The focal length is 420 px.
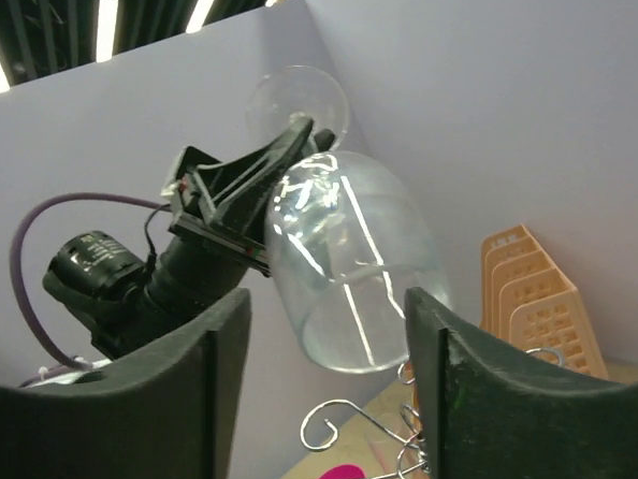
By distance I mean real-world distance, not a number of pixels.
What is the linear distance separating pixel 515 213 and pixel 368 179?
2.337 feet

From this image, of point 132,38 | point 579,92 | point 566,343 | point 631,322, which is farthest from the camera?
point 132,38

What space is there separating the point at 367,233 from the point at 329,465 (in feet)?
2.651

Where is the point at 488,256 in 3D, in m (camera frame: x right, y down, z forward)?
(0.307, 0.030, 0.754)

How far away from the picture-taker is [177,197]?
0.303 meters

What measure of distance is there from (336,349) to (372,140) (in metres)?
0.940

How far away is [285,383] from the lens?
92.7cm

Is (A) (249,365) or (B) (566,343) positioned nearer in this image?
(B) (566,343)

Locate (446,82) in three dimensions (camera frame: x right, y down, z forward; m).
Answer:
(0.242, -0.299, 0.797)

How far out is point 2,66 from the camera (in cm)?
292.2

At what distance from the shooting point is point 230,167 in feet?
0.946

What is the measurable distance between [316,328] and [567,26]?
25.25 inches

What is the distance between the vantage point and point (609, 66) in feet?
1.857

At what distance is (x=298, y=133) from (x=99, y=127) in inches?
28.92

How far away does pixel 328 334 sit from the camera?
16.6cm

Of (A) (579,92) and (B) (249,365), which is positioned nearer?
(A) (579,92)

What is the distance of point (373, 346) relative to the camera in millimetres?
163

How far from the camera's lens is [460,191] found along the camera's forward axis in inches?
35.34

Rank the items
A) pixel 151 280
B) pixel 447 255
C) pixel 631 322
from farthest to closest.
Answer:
1. pixel 447 255
2. pixel 631 322
3. pixel 151 280

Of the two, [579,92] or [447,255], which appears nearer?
[579,92]

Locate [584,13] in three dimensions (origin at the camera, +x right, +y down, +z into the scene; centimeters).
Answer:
(36.0, -30.6, 56.1)

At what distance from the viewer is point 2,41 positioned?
2693 mm

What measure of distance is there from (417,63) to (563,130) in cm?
31.3
